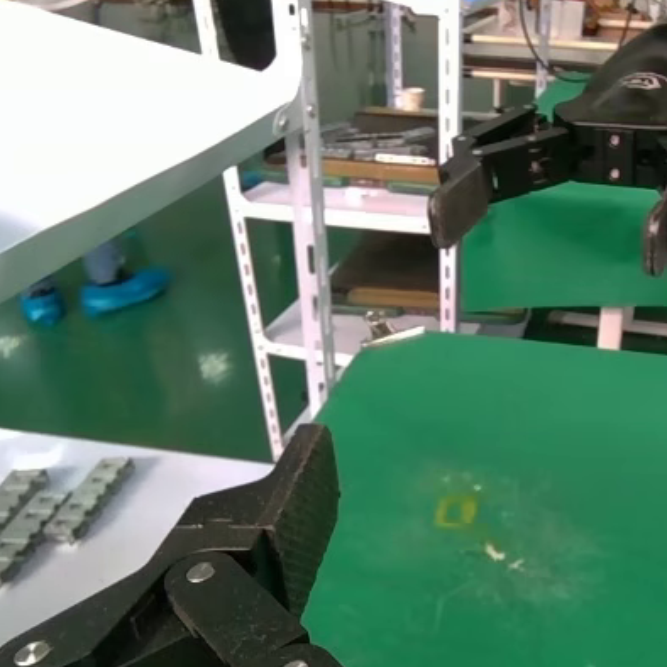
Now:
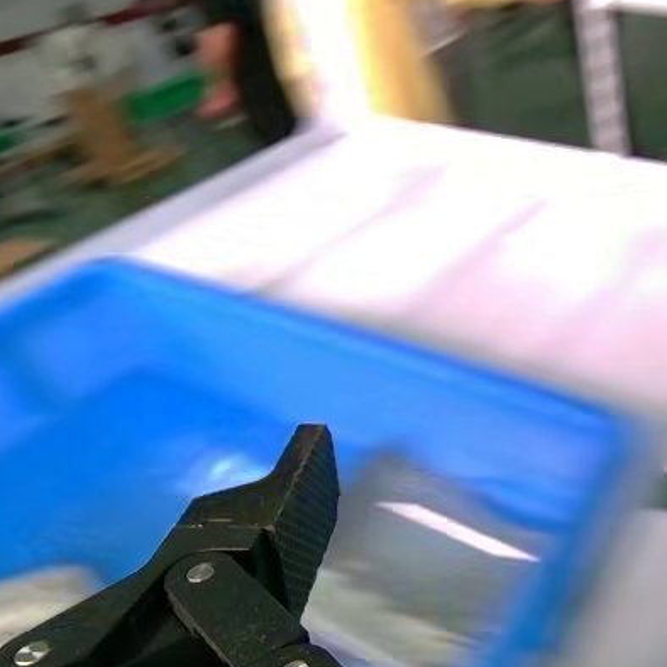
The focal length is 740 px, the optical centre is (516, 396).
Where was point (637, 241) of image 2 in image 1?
[121, 102]
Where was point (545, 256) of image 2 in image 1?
[5, 105]
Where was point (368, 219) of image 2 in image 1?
out of view
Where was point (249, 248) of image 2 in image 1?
out of view
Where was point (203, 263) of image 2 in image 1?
out of view
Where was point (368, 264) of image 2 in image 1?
out of view
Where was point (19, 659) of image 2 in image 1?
on the gripper
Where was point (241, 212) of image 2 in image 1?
out of view
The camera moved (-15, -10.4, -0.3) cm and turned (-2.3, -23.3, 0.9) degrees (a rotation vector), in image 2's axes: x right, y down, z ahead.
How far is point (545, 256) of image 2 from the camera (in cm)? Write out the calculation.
Match in image 1: (5, 105)
Lens distortion: too large to triangulate
Depth by eye ≈ 58.3 cm
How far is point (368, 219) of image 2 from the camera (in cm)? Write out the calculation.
Match in image 1: out of view, so can't triangulate
Depth by eye ≈ 67.4 cm
